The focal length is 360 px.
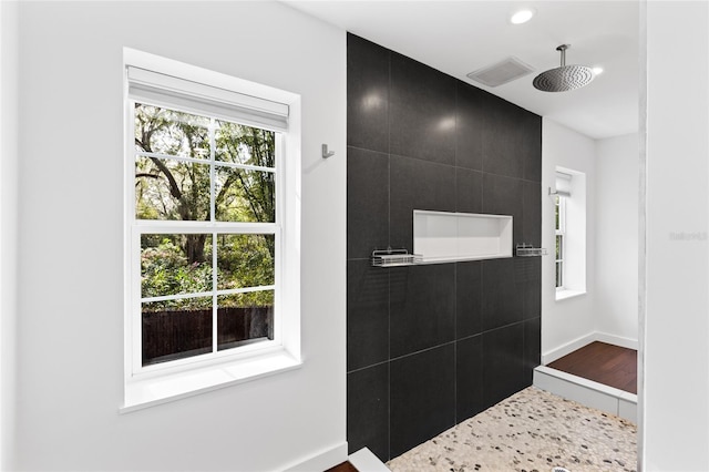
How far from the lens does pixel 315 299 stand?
6.33ft

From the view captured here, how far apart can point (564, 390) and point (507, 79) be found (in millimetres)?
2561

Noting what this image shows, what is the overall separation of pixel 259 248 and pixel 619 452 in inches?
103

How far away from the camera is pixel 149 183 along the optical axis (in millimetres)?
1684

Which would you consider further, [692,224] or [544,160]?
[544,160]

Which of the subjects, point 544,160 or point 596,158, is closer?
point 544,160

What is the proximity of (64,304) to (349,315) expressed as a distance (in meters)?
1.30

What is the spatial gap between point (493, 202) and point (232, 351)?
227cm

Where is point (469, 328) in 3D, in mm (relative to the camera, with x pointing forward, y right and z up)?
(2725, 877, -707)

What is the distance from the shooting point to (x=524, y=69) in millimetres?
2330

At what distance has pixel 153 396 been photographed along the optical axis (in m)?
1.52

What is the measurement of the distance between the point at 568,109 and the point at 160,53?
3.32 m

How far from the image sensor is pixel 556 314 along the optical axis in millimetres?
3654

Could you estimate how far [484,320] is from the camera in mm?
2842

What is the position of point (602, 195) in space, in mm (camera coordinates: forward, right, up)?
(4344, 3019, 493)

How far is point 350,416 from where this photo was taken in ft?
6.77

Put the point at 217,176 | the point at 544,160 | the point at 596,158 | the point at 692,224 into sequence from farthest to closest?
the point at 596,158 → the point at 544,160 → the point at 217,176 → the point at 692,224

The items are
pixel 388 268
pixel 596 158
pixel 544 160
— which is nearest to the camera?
pixel 388 268

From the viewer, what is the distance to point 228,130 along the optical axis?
1.89 metres

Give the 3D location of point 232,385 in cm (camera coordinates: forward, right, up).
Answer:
(166, -57, -70)

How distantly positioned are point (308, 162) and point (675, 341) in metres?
1.80

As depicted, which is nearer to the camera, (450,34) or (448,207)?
(450,34)

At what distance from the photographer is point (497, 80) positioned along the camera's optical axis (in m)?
2.51
